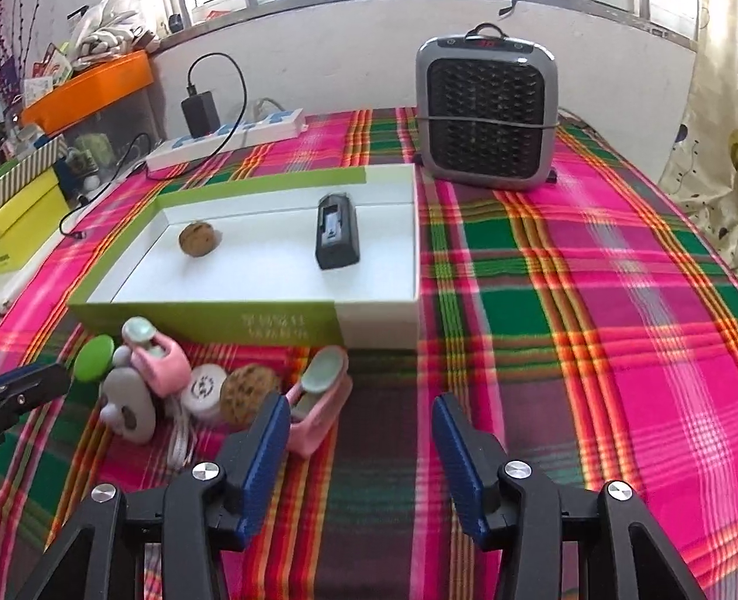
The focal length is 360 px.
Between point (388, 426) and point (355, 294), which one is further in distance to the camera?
point (355, 294)

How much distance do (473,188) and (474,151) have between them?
1.49 inches

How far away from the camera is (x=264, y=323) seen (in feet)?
0.58

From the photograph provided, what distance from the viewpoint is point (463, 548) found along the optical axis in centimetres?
11.0

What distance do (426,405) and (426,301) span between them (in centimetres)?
6.7

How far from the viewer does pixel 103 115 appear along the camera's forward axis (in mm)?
430

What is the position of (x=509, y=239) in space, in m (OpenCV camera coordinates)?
(0.100, -0.043, 0.239)

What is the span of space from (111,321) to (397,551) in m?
0.21

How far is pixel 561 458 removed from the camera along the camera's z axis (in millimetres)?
130

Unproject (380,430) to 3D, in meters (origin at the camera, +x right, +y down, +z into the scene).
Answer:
(0.005, 0.058, 0.153)

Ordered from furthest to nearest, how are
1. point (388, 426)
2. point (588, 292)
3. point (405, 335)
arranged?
1. point (588, 292)
2. point (405, 335)
3. point (388, 426)

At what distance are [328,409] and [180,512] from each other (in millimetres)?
100

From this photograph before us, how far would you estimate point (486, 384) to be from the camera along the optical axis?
162 millimetres

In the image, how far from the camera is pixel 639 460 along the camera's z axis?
0.390ft

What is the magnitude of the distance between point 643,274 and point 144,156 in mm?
762

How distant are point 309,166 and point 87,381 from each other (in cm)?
30.0

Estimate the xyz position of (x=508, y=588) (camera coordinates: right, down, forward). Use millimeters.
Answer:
(25, 50, 44)

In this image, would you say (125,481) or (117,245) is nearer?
(125,481)

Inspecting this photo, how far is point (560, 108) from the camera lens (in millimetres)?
482

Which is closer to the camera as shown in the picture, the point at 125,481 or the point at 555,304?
the point at 125,481

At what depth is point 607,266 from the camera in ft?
0.69

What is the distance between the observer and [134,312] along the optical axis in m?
0.18

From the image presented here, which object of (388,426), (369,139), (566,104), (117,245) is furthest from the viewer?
(566,104)
